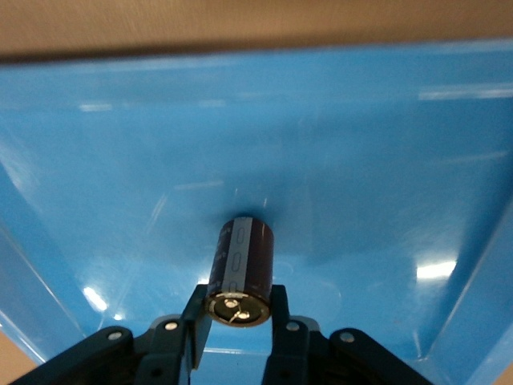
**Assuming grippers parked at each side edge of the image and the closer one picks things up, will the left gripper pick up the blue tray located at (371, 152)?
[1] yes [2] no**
2

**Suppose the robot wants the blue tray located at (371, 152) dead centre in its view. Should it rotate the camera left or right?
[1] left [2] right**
2

